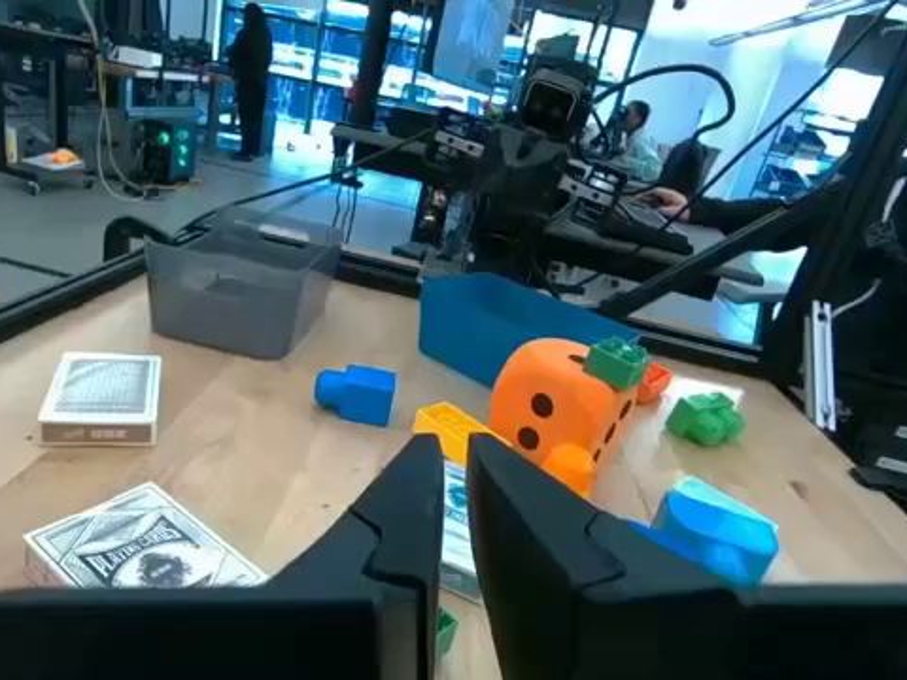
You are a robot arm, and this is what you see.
If the aim is to nudge the small blue block at (707, 526) so it ends up nearer the orange block at (560, 412), should the gripper contact the small blue block at (707, 526) on its left or right side from the camera's perspective?
Answer: right
If this photo were rotated 90 degrees counterclockwise, would the small blue block at (707, 526) be above or below the orange block at (560, 412)?
Answer: above
For a loop over y counting up from 0 in top-left-origin pixel coordinates, which is reached first, the small blue block at (707, 526) or the orange block at (560, 412)?
Answer: the orange block
